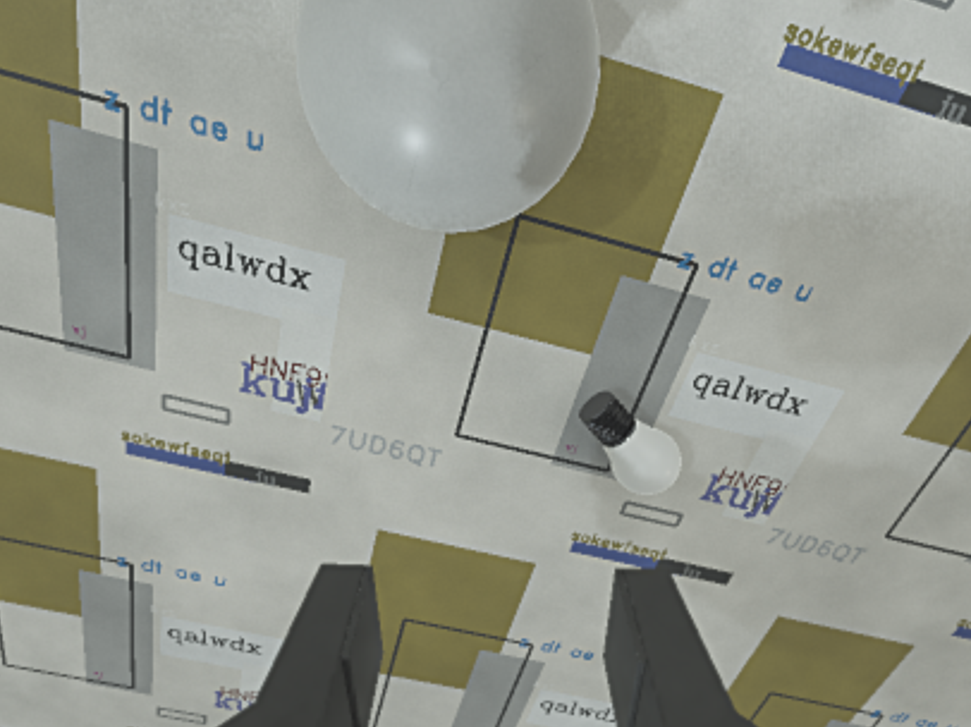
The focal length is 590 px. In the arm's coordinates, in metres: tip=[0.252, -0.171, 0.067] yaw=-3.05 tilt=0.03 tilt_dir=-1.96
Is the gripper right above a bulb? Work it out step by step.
Bulb: at (632, 446)
Where the gripper would land: (490, 364)
Offset right in the image ≈ 0.046 m
Offset up in the image ≈ -0.020 m
Image right, in the arm's axes = (cos(yaw), sin(yaw)) = (cos(-3.05), sin(-3.05)) = (-0.996, -0.091)
Image up, in the arm's axes = (-sin(yaw), cos(yaw)) = (0.091, -0.996)
Move = offset right × image right + offset up × image up = 0.046 × (-0.996, -0.091) + (-0.020) × (0.091, -0.996) = (-0.048, 0.016) m
New position = tip + move = (0.252, -0.171) + (-0.048, 0.016) = (0.204, -0.155) m
Length of the move = √((-0.048)² + 0.016²) = 0.051 m
Lined up (within 0.02 m)? 0.051 ≥ 0.02, so no
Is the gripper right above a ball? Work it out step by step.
Ball: at (448, 96)
Where the gripper would land: (490, 364)
Offset right in the image ≈ -0.008 m
Offset up in the image ≈ 0.079 m
Image right, in the arm's axes = (cos(yaw), sin(yaw)) = (cos(-3.05), sin(-3.05)) = (-0.996, -0.091)
Image up, in the arm's axes = (-sin(yaw), cos(yaw)) = (0.091, -0.996)
Move = offset right × image right + offset up × image up = -0.008 × (-0.996, -0.091) + 0.079 × (0.091, -0.996) = (0.015, -0.078) m
New position = tip + move = (0.252, -0.171) + (0.015, -0.078) = (0.267, -0.249) m
Length of the move = √(0.015² + (-0.078)²) = 0.079 m
Lined up (within 0.02 m)? 0.079 ≥ 0.02, so no
